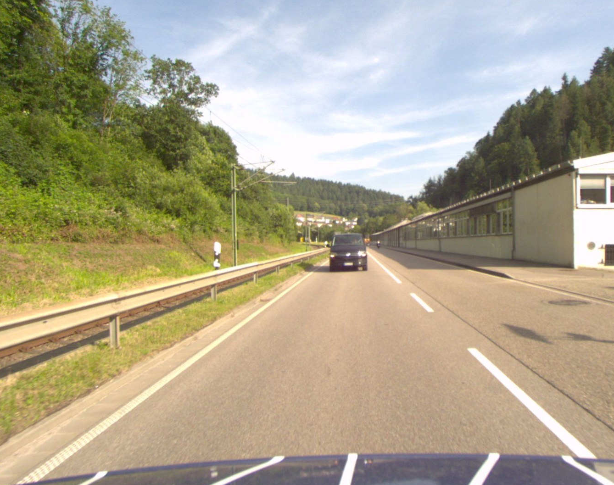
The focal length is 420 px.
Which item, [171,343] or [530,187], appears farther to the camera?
[530,187]

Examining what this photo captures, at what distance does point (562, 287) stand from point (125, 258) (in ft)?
69.1

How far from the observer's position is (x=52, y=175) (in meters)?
28.3

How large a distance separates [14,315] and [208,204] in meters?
28.9

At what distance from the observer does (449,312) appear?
8.80 metres

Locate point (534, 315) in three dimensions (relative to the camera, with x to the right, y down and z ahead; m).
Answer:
(4.66, 1.49, 7.99)

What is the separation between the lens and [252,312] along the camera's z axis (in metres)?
10.3

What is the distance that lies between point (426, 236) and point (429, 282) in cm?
3814

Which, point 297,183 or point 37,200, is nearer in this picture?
point 37,200

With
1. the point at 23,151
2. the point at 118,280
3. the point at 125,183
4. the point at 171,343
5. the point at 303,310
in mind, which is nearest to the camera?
the point at 171,343

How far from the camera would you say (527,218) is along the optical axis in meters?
20.5

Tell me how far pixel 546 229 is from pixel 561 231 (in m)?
1.51

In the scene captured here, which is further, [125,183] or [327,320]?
[125,183]

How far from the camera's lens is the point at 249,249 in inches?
1912

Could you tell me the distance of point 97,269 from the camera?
20229 mm

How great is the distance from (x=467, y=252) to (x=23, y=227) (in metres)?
28.2

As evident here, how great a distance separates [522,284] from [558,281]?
4.49 feet

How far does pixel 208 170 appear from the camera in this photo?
71.4m

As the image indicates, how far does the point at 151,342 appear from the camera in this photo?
6.77 meters

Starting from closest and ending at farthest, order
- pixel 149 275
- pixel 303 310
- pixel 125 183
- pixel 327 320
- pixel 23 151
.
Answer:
pixel 327 320, pixel 303 310, pixel 149 275, pixel 23 151, pixel 125 183

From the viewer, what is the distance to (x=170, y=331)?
7.50 meters

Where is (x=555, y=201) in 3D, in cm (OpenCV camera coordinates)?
(1113, -182, 1744)

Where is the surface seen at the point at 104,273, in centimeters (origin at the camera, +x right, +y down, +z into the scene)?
(-895, 140, 2005)
